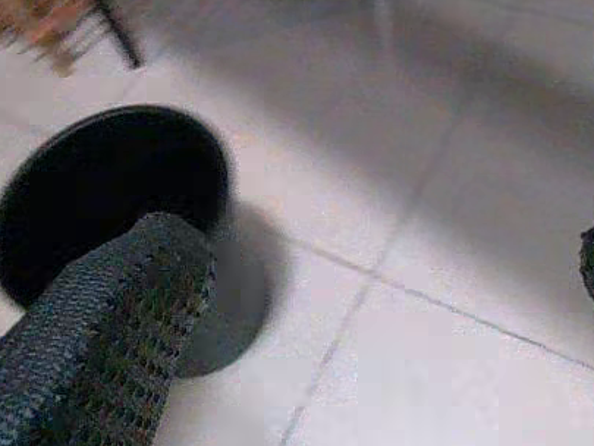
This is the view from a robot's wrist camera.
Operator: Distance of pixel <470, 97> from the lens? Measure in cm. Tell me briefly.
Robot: Approximately 85.5 cm.
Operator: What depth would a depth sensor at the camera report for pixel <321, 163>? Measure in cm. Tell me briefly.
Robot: 86.1 cm.
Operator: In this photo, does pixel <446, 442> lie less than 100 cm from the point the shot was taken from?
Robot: yes
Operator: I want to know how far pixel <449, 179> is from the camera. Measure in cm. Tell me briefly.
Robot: I'd say 80.2 cm.
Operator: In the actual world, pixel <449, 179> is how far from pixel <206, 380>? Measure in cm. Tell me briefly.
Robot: Roughly 40.8 cm.
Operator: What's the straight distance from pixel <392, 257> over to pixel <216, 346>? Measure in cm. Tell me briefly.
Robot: Estimated: 24.5 cm.
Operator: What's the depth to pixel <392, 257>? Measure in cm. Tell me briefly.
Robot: Estimated at 76.8 cm.
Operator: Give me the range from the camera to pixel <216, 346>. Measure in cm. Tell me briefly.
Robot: Somewhere near 69.5 cm.
